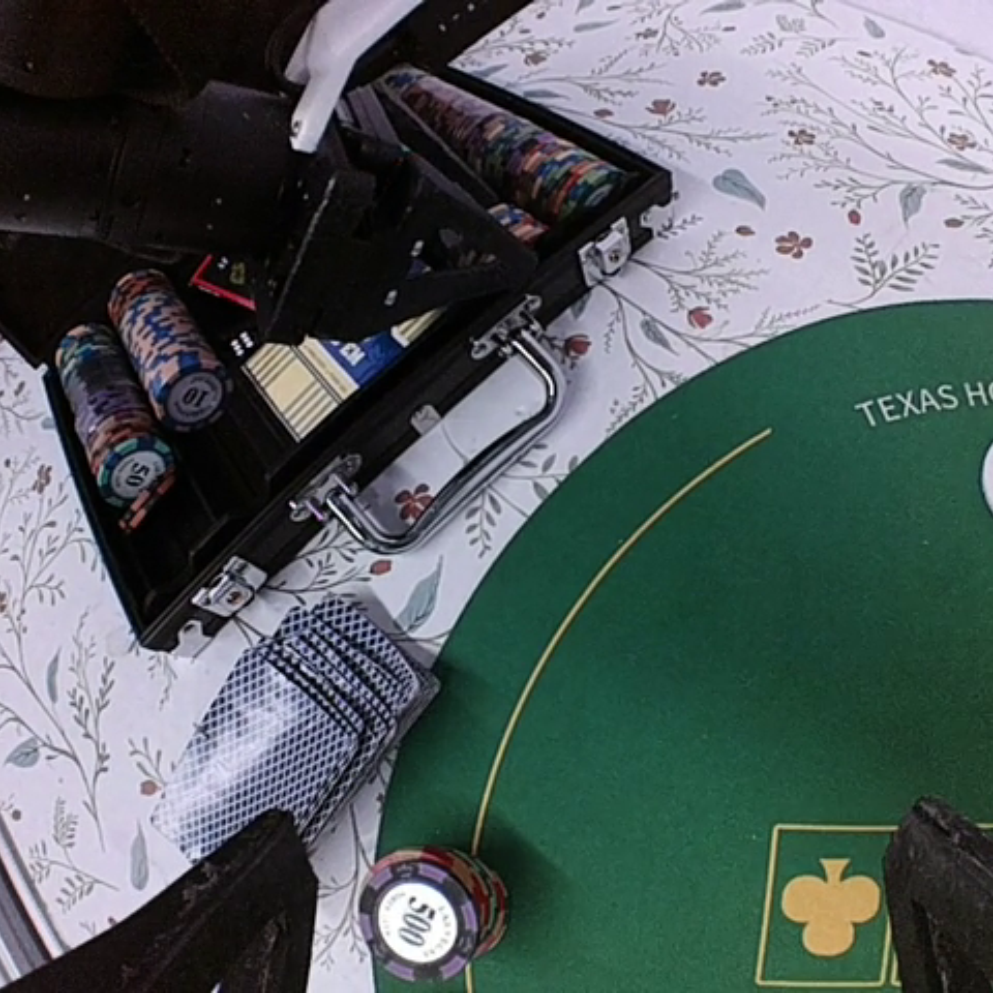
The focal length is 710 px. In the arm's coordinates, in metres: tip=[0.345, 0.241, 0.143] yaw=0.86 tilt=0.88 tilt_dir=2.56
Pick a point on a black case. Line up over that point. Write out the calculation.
Black case: at (236, 518)
Spot straight below the gripper: (664, 820)
Error right in the picture ≈ -0.152 m
Error up in the picture ≈ 0.104 m
Picture right, in the arm's axes = (cos(yaw), sin(yaw)) = (cos(0.86), sin(0.86)) = (0.652, 0.758)
Picture up, in the arm's axes = (-sin(yaw), cos(yaw)) = (-0.758, 0.652)
Move = error right * picture right + error up * picture up = -0.152 * (0.652, 0.758) + 0.104 * (-0.758, 0.652) = (-0.178, -0.047) m
New position = tip + move = (0.345, 0.241) + (-0.178, -0.047) = (0.167, 0.194) m
Distance to move = sqrt((-0.178)^2 + (-0.047)^2) = 0.184 m
Already lined up (within 0.02 m)? 0.184 >= 0.02, so no
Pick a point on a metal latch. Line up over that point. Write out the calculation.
Metal latch: at (230, 590)
Spot straight below the gripper: (664, 820)
Error right in the picture ≈ -0.162 m
Error up in the picture ≈ 0.081 m
Picture right, in the arm's axes = (cos(yaw), sin(yaw)) = (cos(0.86), sin(0.86)) = (0.652, 0.758)
Picture up, in the arm's axes = (-sin(yaw), cos(yaw)) = (-0.758, 0.652)
Move = error right * picture right + error up * picture up = -0.162 * (0.652, 0.758) + 0.081 * (-0.758, 0.652) = (-0.167, -0.070) m
New position = tip + move = (0.345, 0.241) + (-0.167, -0.070) = (0.178, 0.171) m
Distance to move = sqrt((-0.167)^2 + (-0.070)^2) = 0.181 m
Already lined up (within 0.02 m)? 0.181 >= 0.02, so no
